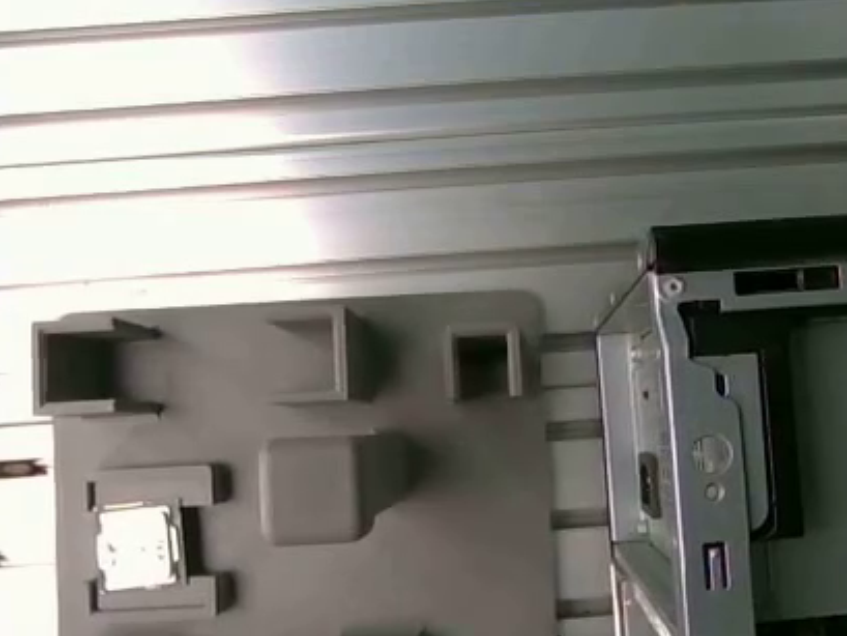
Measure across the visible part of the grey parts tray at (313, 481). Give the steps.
Physical size ≈ 21.5 cm
Opposite edges: (59, 552), (546, 517)
Size in the image = √((546 − 59)² + (552 − 517)²) = 488 px
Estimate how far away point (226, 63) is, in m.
0.379
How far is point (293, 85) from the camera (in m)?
0.379
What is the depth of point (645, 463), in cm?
33.0
